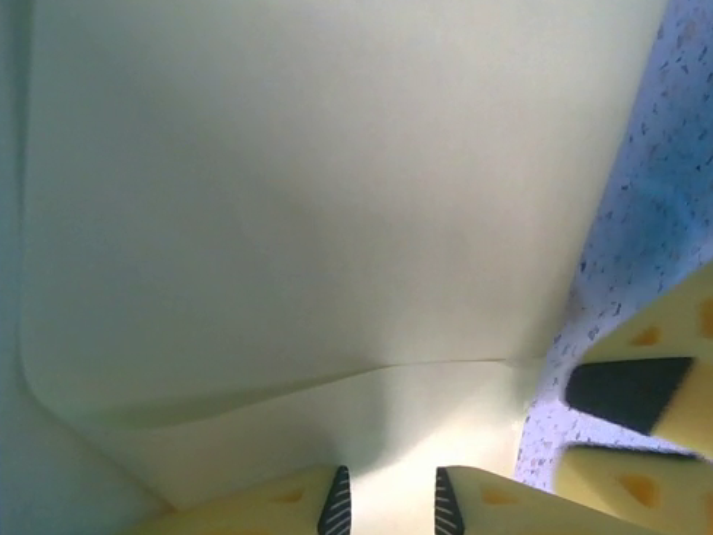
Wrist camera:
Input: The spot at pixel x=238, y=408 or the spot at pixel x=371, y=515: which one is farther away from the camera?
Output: The spot at pixel x=371, y=515
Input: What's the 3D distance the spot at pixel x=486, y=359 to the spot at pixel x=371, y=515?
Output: 3.5 cm
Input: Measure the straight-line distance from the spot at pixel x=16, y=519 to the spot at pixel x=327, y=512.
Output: 3.5 cm
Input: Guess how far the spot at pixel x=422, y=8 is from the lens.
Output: 7.5 cm
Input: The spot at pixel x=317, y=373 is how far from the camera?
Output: 8.2 cm
